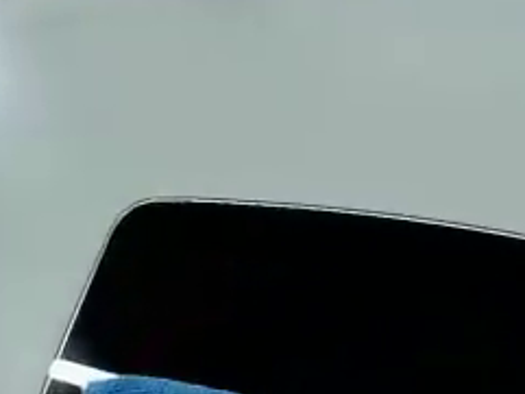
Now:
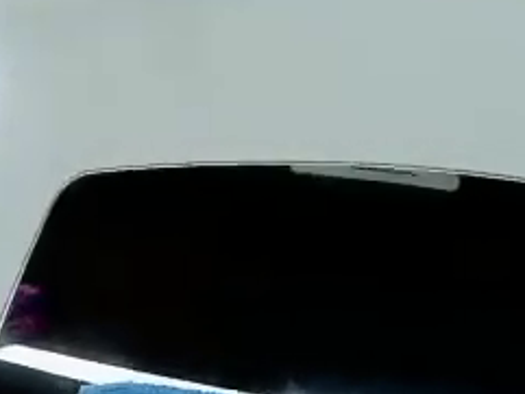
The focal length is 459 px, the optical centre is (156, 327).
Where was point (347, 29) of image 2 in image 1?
[411, 63]
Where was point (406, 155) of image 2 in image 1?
[480, 212]
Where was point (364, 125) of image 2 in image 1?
[437, 173]
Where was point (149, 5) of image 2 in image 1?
[193, 14]
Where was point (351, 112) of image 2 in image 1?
[423, 157]
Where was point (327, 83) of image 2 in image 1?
[396, 122]
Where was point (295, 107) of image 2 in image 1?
[364, 146]
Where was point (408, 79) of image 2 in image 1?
[477, 126]
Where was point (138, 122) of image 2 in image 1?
[189, 144]
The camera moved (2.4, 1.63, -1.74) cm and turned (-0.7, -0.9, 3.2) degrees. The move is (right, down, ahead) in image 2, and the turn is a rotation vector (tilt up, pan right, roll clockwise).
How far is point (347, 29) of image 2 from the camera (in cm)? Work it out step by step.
In image 1: (411, 63)
Lens distortion: too large to triangulate
Depth ≈ 20.0 cm
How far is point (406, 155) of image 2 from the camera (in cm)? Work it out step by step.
In image 1: (480, 212)
Lens distortion: too large to triangulate
Depth ≈ 15.6 cm
